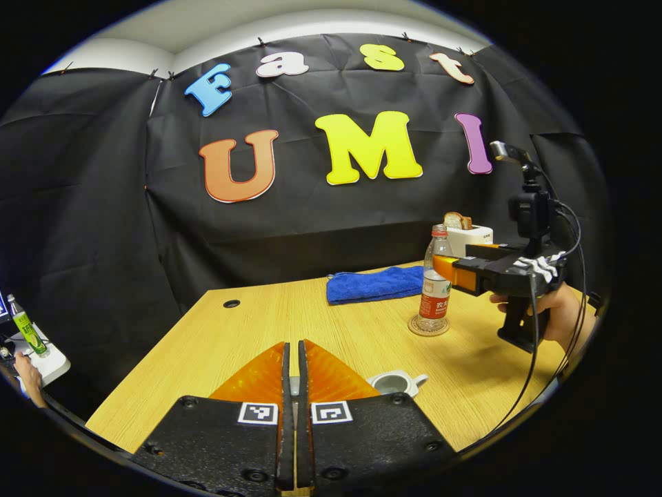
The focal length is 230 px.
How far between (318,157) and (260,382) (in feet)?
2.42

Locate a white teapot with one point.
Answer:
(396,382)

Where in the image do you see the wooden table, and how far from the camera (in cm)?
(269, 324), 46.8 cm

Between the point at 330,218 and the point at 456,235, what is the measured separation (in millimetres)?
410

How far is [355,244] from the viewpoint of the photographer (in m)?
0.74

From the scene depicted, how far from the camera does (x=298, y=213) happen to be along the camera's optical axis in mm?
707

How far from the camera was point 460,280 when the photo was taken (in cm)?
26.1

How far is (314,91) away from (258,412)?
0.94 meters

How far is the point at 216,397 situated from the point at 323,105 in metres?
0.89

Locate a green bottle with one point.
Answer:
[25, 331]

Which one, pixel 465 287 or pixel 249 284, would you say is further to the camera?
pixel 249 284

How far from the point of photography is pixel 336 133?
66.9cm

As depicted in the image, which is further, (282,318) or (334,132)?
(334,132)

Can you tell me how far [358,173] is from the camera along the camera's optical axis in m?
0.70

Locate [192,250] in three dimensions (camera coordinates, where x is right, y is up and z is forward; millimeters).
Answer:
(-508, -9, 696)

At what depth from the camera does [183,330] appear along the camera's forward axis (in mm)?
418

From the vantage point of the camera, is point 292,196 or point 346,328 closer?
point 346,328

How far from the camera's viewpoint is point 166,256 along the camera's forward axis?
66.0 centimetres

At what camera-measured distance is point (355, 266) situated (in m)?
0.76

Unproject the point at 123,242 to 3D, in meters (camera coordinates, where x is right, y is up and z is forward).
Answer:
(-0.688, 0.027, 0.493)
